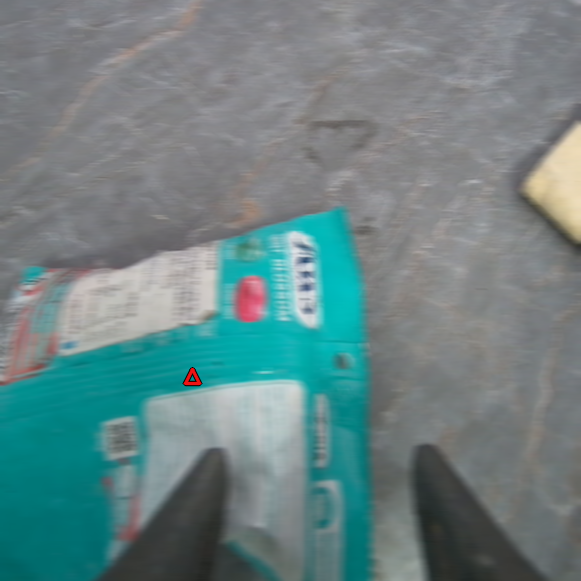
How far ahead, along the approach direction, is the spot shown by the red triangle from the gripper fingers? 2.2 centimetres
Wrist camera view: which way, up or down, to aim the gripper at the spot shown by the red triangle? up
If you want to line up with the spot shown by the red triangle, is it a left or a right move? left
